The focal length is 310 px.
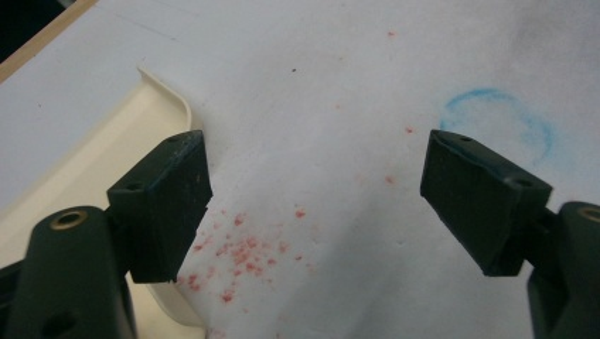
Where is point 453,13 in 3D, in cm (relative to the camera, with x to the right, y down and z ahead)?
(9.2, -9.4, 18.2)

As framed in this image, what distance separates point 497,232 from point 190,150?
0.289 ft

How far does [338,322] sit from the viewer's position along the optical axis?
4.88 inches

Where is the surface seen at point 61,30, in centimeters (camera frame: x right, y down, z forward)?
(-25.0, -14.7, 32.0)

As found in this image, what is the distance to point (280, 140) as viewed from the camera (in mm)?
174

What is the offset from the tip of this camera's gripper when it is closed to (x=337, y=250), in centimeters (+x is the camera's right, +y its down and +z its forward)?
(1.2, 4.1, 3.0)

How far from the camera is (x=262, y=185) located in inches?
6.44

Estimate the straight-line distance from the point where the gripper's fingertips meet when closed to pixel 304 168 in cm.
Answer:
5.4

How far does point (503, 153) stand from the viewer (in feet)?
0.450

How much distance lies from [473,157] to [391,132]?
0.246 feet

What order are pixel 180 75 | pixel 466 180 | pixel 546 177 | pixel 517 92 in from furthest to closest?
pixel 180 75
pixel 517 92
pixel 546 177
pixel 466 180

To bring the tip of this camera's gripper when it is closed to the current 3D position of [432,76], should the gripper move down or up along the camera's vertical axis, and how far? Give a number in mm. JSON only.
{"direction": "up", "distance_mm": 46}

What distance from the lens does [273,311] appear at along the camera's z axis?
133mm

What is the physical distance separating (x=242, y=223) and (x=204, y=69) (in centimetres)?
12.7

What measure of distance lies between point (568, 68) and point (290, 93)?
0.141 m

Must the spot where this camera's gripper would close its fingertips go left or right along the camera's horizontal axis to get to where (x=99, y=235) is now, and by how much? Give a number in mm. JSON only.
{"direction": "left", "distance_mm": 48}

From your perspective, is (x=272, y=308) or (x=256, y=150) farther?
(x=256, y=150)

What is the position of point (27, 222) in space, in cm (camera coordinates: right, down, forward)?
(-17.6, 3.4, 19.7)

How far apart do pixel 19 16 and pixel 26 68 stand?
138.6 centimetres

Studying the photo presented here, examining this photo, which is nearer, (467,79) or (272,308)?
(272,308)

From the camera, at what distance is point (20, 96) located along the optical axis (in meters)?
0.276

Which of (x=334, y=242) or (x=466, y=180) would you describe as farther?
(x=334, y=242)

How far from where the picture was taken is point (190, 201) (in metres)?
0.094

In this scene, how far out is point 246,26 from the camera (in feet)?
0.765

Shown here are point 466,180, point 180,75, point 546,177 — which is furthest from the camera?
point 180,75

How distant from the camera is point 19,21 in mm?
1253

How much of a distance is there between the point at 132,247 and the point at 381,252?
0.096m
